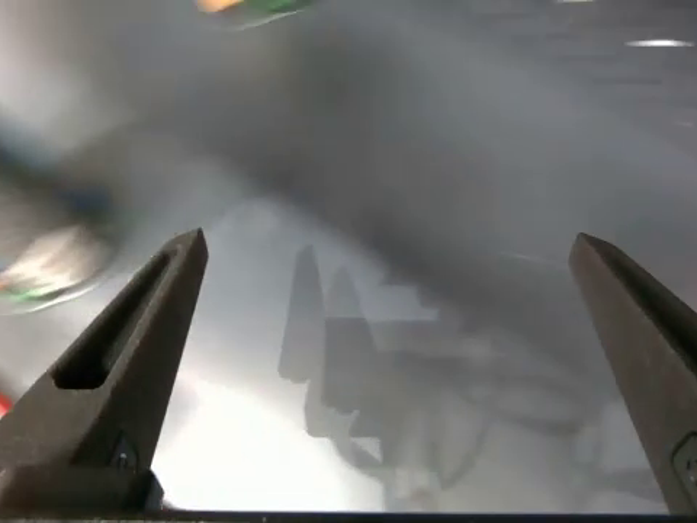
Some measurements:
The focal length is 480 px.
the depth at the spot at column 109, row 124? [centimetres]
27.8
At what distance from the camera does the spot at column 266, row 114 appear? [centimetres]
28.6
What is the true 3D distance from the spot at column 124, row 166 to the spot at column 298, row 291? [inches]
4.9
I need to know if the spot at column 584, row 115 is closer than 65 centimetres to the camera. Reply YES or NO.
YES
